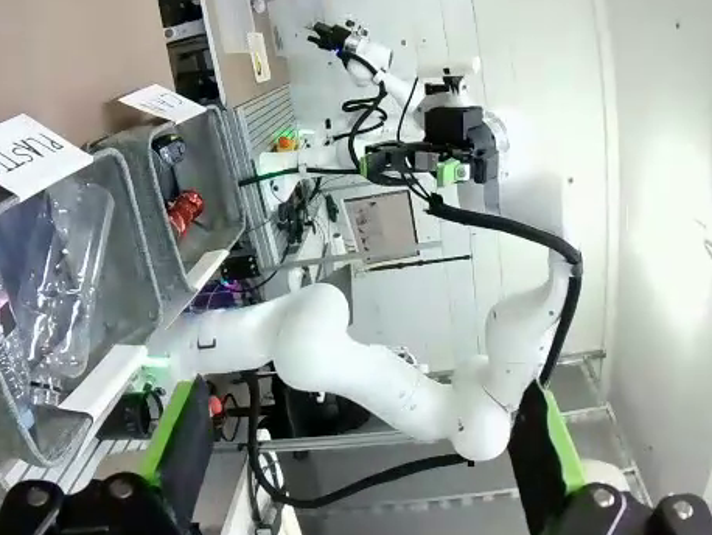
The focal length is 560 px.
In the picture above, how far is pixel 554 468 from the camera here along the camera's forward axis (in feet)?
0.351

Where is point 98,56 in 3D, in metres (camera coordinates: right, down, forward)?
(-0.348, -0.291, 0.680)

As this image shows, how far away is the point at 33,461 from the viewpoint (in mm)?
372

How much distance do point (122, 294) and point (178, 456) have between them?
0.591 m

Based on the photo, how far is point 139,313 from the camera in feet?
2.165

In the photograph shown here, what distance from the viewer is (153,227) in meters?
0.674

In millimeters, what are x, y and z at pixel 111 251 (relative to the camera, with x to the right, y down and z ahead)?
(-293, -20, 633)

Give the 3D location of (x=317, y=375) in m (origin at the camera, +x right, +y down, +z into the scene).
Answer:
(-0.060, 0.173, 0.892)

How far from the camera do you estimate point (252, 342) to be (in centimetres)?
90.4

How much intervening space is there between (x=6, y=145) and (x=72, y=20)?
271mm

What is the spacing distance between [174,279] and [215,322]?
223 mm

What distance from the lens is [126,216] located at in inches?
24.71

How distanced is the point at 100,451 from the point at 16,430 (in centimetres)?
45.7

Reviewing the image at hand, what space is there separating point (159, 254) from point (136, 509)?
0.635 metres

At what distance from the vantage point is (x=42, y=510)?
83 millimetres

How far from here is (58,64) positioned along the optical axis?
0.576 meters

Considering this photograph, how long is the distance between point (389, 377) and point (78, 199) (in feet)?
1.831

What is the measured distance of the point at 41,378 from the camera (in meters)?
0.503
